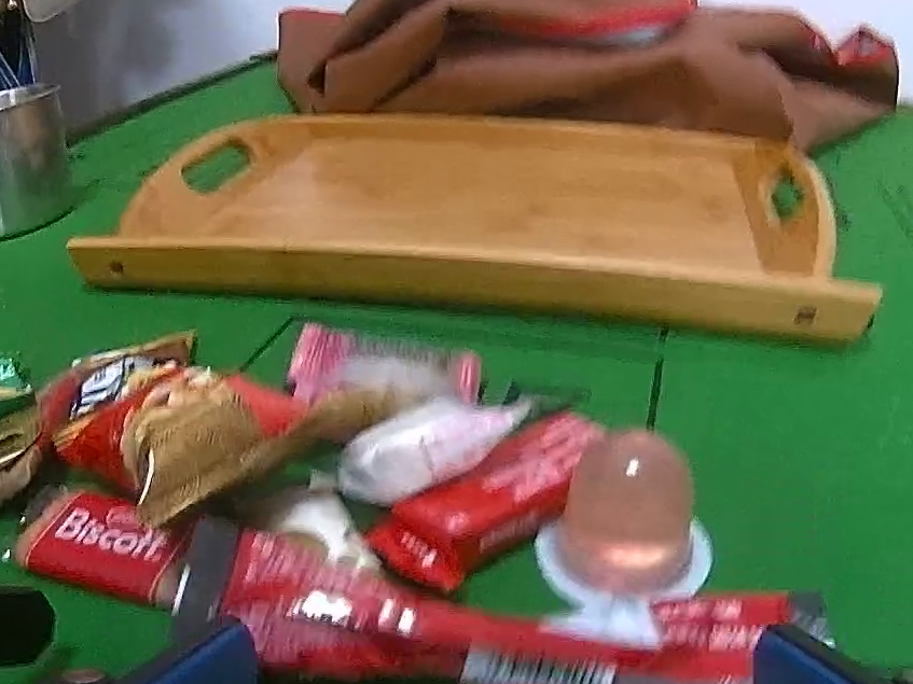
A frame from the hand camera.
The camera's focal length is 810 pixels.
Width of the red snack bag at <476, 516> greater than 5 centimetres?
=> No
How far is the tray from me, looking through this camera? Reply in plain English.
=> I'd estimate 41.9 centimetres.
